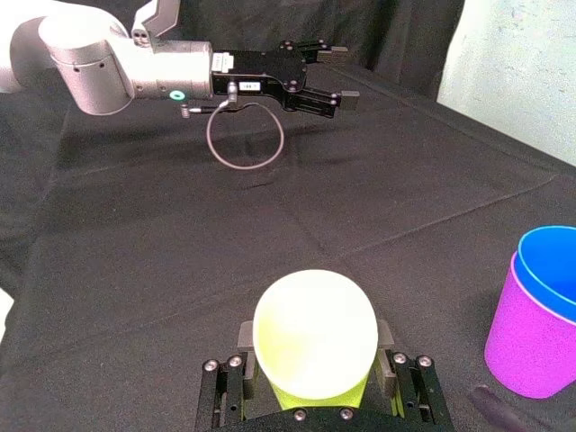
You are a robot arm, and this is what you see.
The distance from the camera to the surface at (181, 414) is 0.21 m.
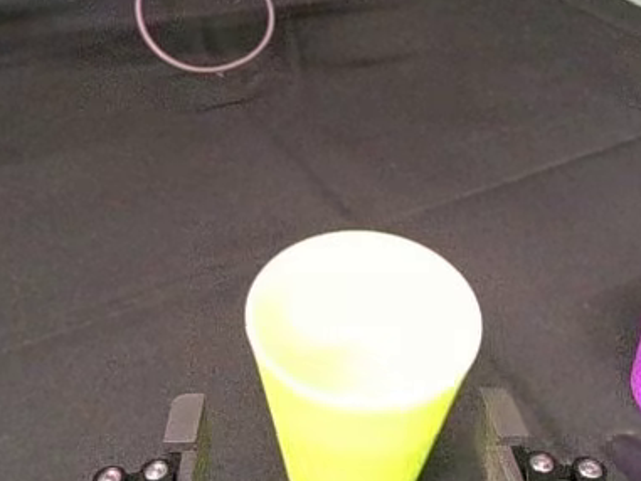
The distance from the camera to the surface at (535, 229) is 0.34 m.
